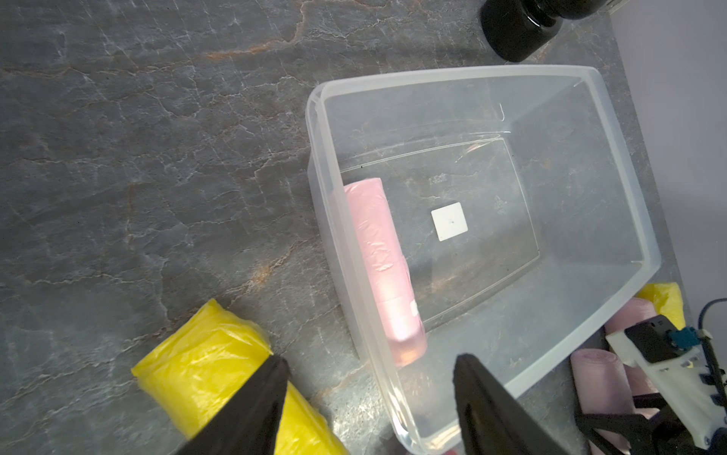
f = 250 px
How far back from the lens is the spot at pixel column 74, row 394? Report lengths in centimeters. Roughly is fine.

That's 15 centimeters.

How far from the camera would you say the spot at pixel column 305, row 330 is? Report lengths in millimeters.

I'd estimate 202 millimeters.

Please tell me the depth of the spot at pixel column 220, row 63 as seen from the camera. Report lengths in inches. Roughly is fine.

The depth is 8 inches.

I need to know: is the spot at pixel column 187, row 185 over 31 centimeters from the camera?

No.

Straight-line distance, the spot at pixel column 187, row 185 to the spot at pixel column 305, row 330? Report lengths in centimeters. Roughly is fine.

13 centimeters or so.

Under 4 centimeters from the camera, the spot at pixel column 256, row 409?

No.

